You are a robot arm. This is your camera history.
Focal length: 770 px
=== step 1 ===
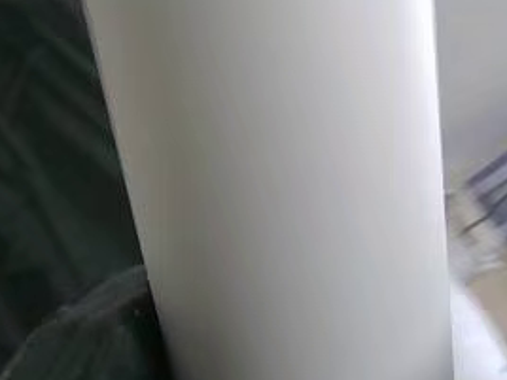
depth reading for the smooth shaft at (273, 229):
7.1cm.
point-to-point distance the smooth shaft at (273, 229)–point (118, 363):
2.0cm.
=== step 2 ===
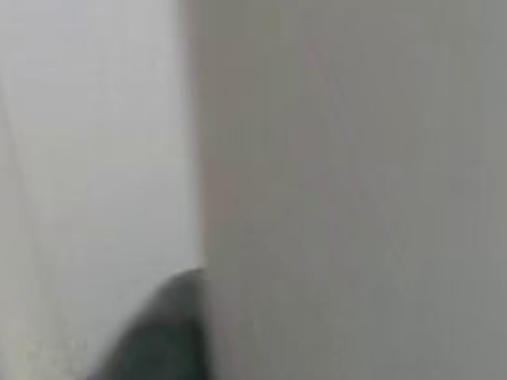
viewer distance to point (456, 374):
5.6cm.
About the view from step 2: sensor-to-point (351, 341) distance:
5.7cm.
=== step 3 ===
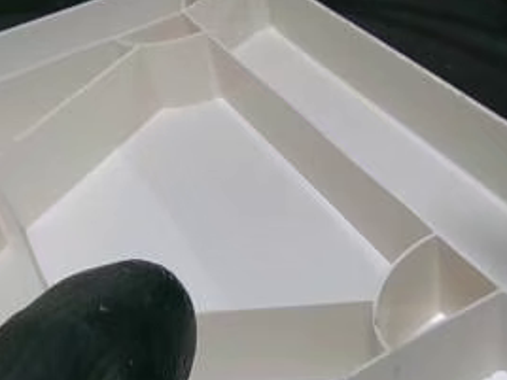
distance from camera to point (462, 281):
22.2cm.
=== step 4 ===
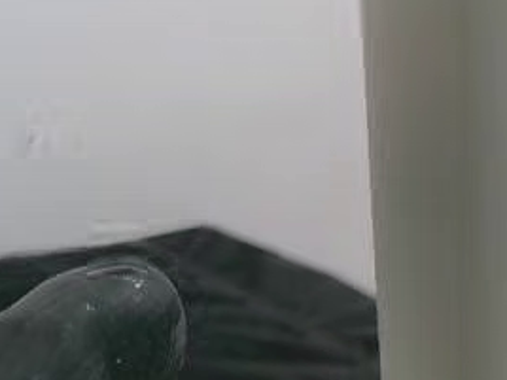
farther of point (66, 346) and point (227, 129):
Point (227, 129).
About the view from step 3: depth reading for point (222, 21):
38.3cm.
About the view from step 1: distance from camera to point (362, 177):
7.1cm.
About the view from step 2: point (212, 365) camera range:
6.7cm.
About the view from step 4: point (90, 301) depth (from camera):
8.0cm.
